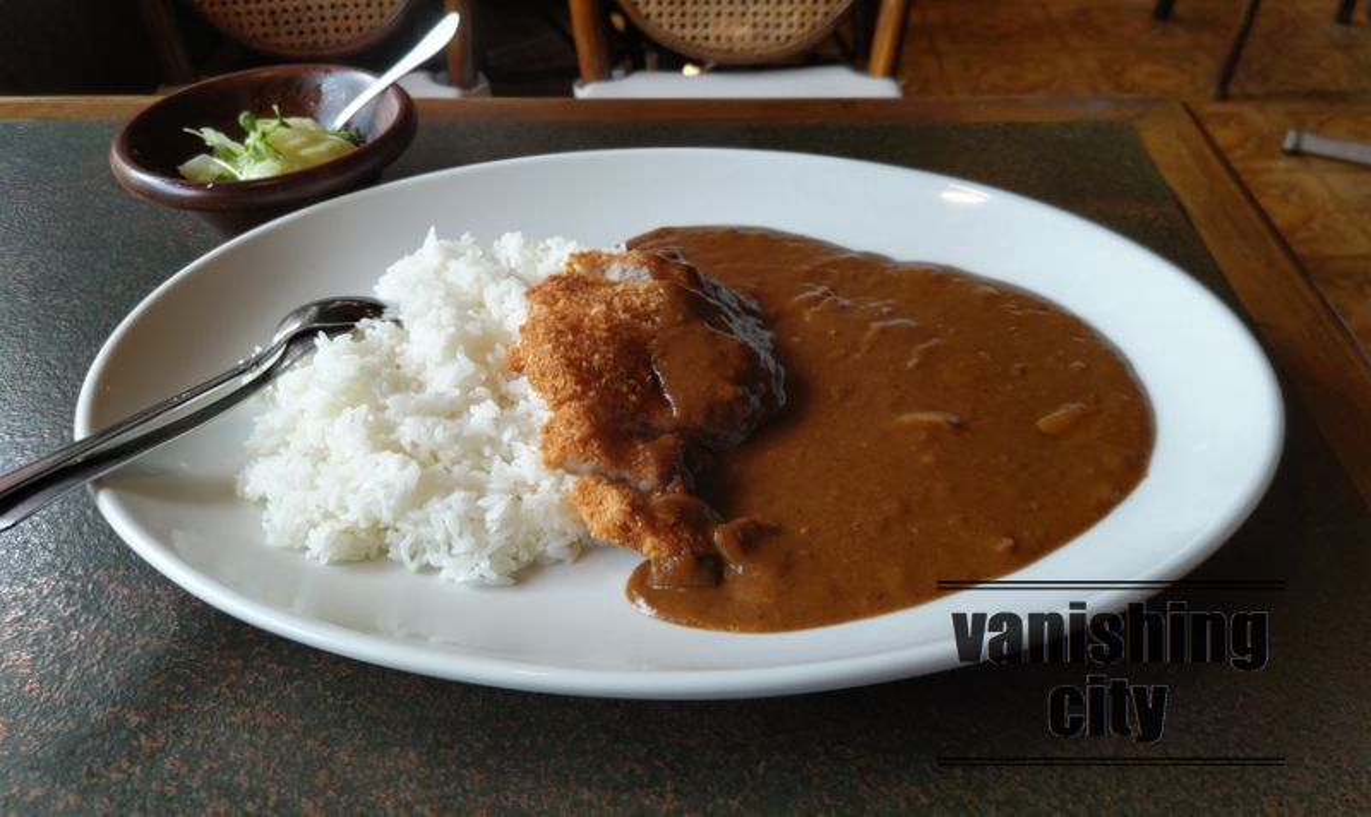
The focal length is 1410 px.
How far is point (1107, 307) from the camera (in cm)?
43.9
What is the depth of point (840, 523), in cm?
36.5
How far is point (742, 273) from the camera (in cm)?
47.3
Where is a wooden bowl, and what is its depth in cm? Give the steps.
Location: (257, 96)
Edge pixels: (110, 165), (412, 117)
Size in pixels = √((412 - 110)² + (165 - 117)²) = 306 px
Real size ≈ 11.0 cm
Depth = focal length · real size / size in pixels = 1410 · 11.0 / 306 = 50.7 cm
